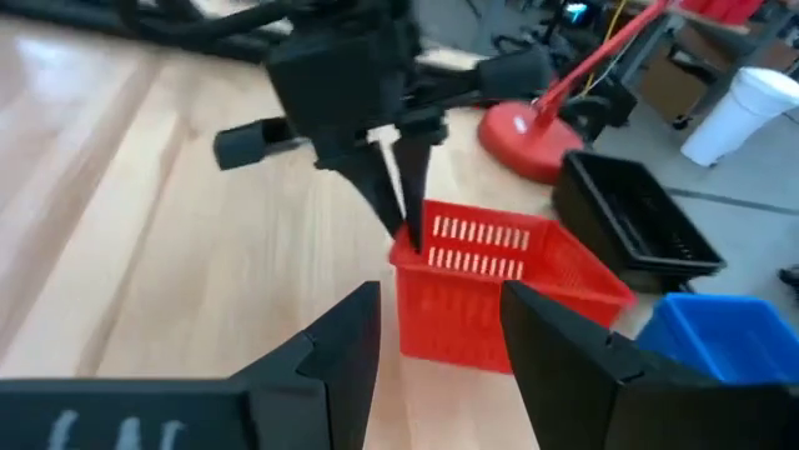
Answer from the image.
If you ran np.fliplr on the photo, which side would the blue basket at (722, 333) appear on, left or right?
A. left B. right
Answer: A.
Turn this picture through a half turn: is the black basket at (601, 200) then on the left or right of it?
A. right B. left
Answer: B.
